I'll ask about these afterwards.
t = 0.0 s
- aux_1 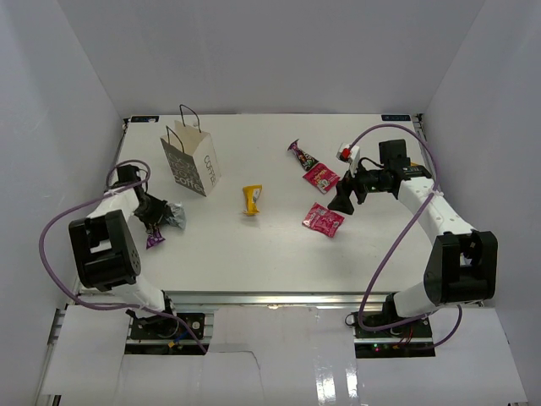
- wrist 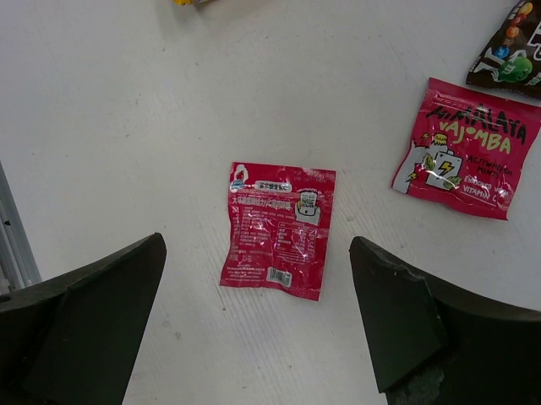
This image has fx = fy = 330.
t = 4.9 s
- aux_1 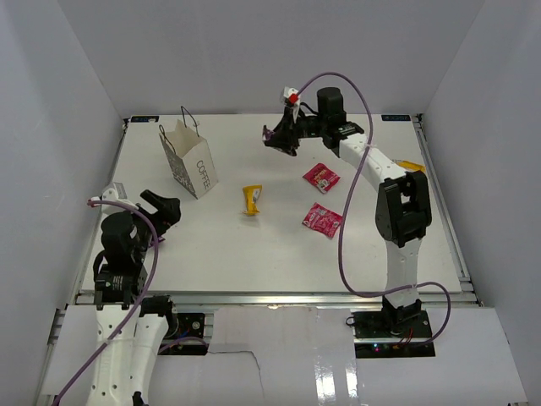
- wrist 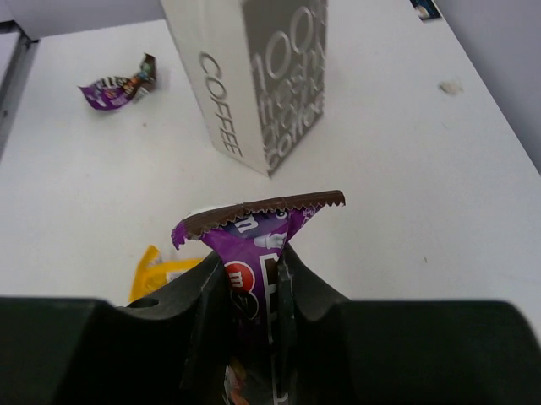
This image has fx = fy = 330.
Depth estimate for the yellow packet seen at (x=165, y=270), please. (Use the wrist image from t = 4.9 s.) 321mm
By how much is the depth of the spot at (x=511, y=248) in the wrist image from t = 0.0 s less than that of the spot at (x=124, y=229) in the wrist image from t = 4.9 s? 144mm
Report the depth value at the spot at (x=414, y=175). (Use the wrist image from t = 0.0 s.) 266mm
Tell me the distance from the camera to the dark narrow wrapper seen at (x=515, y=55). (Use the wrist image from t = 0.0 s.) 248mm
